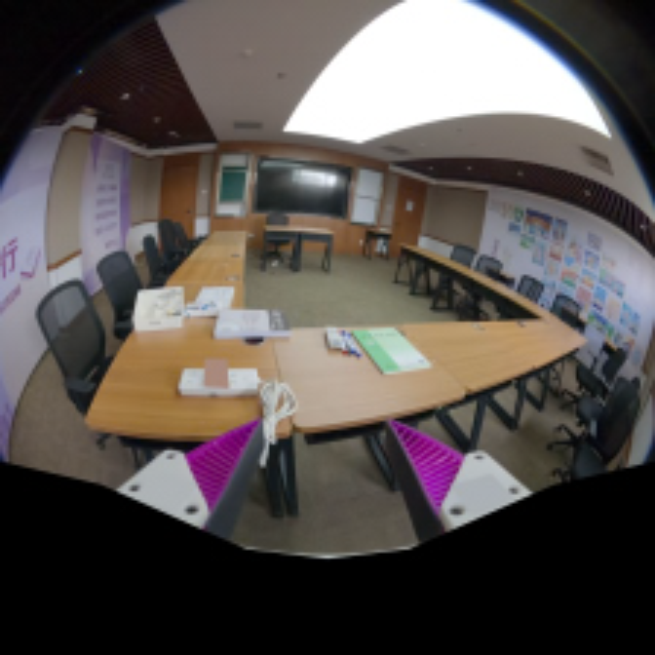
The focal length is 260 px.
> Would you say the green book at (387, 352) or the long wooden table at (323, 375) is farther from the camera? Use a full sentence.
Of the pair the green book at (387, 352) and the long wooden table at (323, 375), the one farther out is the green book.
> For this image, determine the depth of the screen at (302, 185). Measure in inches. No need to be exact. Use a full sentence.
The depth of the screen at (302, 185) is 214 inches.
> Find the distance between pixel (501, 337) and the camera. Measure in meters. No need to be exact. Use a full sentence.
The camera is separated from pixel (501, 337) by 1.23 meters.
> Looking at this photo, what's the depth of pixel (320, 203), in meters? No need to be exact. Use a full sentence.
Measured from the camera, pixel (320, 203) is 5.79 meters away.
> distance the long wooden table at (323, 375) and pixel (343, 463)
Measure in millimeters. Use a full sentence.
As the crow flies, the long wooden table at (323, 375) to pixel (343, 463) is 792 millimeters.
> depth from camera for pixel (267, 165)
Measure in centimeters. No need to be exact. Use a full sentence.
The distance between the lens and pixel (267, 165) is 496 centimeters.
